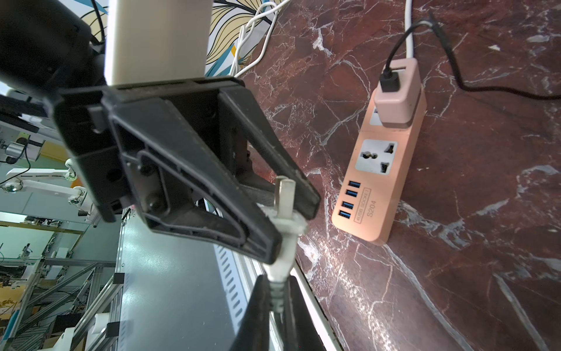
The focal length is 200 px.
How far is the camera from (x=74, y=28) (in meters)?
0.119

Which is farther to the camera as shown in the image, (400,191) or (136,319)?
(136,319)

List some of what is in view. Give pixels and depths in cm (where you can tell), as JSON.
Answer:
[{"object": "white plug", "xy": [285, 225]}, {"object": "pink adapter", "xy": [397, 96], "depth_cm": 16.3}, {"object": "salmon power strip", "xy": [382, 170], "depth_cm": 19.7}]

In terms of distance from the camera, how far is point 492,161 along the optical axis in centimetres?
16.9

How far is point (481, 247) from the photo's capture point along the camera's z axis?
0.516 feet

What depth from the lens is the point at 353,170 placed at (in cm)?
21.4

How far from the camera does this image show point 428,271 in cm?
17.2

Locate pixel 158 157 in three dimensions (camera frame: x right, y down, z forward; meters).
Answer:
(-0.051, -0.006, 0.085)

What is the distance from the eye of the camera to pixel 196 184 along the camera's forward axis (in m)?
0.082

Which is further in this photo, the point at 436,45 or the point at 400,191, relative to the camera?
the point at 436,45

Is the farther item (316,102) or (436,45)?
(316,102)

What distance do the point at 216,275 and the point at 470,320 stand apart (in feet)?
1.043

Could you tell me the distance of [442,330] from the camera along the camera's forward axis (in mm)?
156

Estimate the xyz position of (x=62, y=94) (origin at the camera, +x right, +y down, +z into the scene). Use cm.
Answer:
(-8.8, -3.0, 8.1)

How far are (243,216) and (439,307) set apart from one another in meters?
0.191

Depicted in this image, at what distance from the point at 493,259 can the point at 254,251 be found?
0.191m

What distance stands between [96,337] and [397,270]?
2.423 feet

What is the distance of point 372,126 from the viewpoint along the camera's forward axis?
216 millimetres
